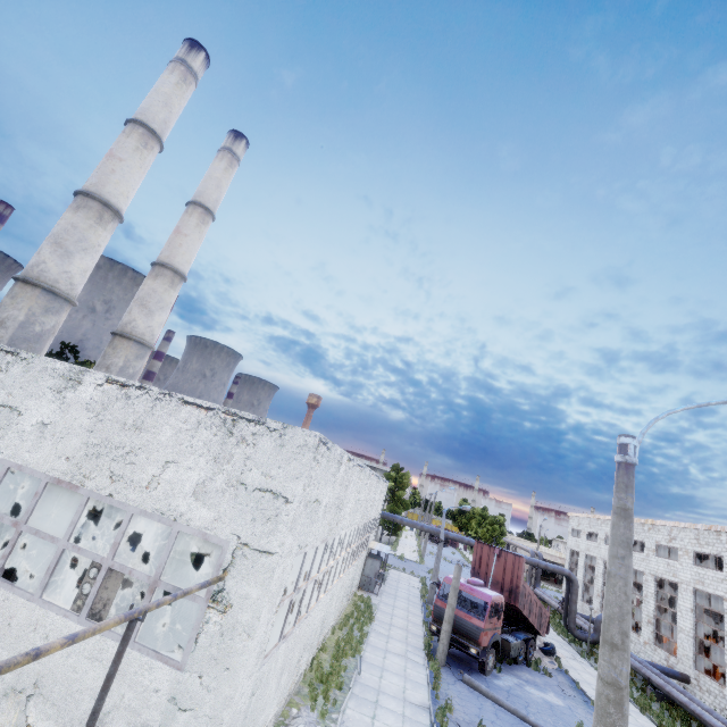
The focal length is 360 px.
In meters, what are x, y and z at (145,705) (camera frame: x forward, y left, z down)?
(7.20, 4.31, 6.78)

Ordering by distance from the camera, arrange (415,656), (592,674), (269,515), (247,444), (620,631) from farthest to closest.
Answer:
1. (592,674)
2. (415,656)
3. (247,444)
4. (269,515)
5. (620,631)

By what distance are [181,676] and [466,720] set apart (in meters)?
12.5

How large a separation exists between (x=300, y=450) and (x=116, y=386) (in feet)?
18.1

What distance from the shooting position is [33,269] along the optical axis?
1983 cm

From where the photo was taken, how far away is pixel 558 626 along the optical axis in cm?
3153

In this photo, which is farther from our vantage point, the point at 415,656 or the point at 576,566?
the point at 576,566

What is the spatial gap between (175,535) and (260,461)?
2.47 metres

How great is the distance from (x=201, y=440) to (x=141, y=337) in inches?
858

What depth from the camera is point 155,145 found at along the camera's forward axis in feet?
79.8

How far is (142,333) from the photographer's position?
2667 centimetres

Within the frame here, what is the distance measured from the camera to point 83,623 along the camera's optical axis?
25.9 ft

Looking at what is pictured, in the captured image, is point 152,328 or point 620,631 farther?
point 152,328

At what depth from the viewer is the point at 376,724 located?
12.1m

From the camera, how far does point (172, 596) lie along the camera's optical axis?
20.1 feet

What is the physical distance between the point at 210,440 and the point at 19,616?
5457 millimetres

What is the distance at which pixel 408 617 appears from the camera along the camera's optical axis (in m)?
23.9

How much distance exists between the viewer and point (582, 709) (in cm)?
1795

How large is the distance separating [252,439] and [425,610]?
25.1m

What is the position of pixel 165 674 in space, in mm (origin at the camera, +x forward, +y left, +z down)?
(7348, 4007, 6280)

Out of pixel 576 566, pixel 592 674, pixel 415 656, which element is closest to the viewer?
pixel 415 656

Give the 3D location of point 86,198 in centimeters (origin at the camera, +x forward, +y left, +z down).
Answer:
(2150, 1636, -978)

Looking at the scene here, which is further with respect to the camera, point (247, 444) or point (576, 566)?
point (576, 566)
